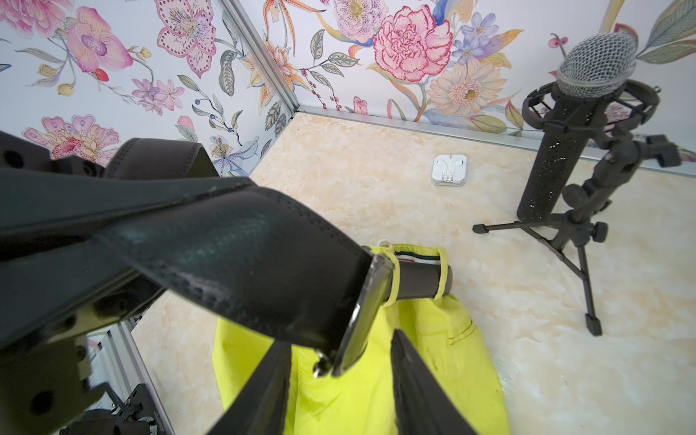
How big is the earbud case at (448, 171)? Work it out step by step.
Real size: about 5.9 cm
Edge pixels: (448, 185), (450, 154)
Size in pixels = sqrt((450 - 448)^2 + (185 - 154)^2) = 31 px
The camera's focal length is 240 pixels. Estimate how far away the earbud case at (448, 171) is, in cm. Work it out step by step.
Depth = focal length * real size / size in pixels = 240 * 5.9 / 31 = 45.7 cm
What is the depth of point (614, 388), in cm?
26.5
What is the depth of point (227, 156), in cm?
73.2
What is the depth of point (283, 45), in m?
0.631
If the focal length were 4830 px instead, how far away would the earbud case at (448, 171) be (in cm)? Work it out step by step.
Depth = focal length * real size / size in pixels = 4830 * 5.9 / 31 = 919.3 cm
